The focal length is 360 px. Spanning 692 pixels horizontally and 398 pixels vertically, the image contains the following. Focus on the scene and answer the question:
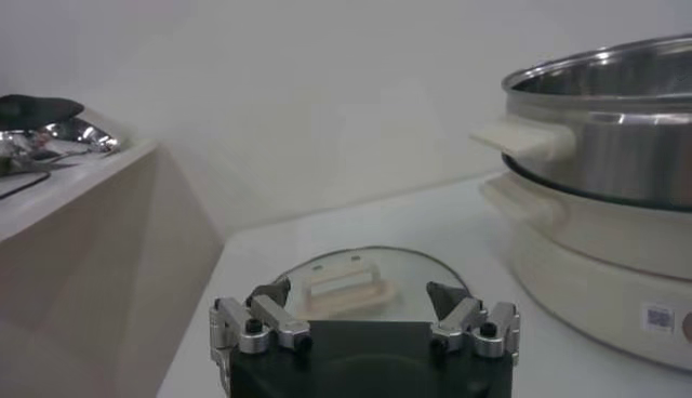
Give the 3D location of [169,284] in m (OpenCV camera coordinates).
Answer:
(-0.363, 0.171, 0.718)

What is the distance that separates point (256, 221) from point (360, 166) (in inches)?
8.84

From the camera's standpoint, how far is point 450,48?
590mm

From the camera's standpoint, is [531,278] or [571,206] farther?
[531,278]

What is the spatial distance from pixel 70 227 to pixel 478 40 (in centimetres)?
79.6

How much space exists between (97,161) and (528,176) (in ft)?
1.817

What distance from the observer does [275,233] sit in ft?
2.093

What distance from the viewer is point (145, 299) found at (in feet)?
2.380

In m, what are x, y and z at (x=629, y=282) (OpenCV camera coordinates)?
(0.214, 0.062, 0.267)

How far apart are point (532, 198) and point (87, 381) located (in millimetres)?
981

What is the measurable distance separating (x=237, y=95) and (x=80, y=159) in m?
0.248

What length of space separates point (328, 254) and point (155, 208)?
354 millimetres

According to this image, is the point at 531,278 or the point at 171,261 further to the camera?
the point at 171,261

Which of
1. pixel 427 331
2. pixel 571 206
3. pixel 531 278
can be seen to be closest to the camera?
pixel 427 331

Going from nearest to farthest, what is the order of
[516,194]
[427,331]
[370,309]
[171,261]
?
[427,331] < [516,194] < [370,309] < [171,261]

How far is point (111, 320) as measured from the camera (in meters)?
0.737

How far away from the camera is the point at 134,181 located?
63.0 centimetres

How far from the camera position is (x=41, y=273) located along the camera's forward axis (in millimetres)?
679

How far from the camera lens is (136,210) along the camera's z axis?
651 millimetres

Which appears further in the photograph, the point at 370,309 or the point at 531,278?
the point at 370,309

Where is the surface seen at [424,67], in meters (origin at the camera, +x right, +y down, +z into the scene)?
(0.129, -0.224, 0.599)

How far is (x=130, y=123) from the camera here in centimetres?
59.1

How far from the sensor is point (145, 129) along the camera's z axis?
598 millimetres
